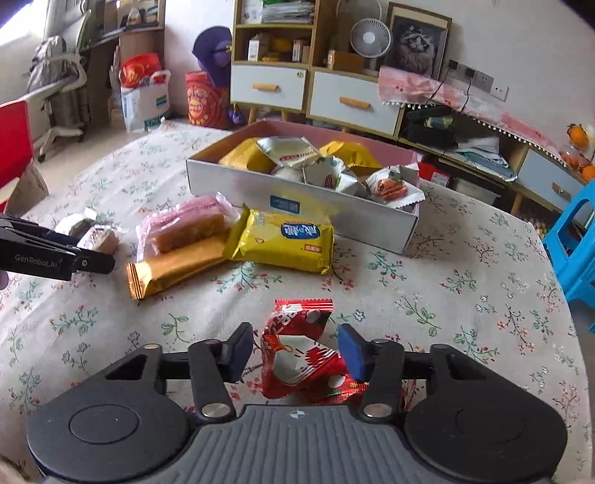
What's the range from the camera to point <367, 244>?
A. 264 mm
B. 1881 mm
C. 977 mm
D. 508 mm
A. 264 mm
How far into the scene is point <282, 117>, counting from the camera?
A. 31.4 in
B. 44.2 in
B. 44.2 in
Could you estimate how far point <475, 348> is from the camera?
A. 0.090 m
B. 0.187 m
B. 0.187 m
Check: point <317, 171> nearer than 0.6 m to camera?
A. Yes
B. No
A. Yes
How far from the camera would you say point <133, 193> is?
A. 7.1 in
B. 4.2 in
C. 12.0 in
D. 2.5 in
C. 12.0 in
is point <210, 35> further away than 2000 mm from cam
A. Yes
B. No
B. No
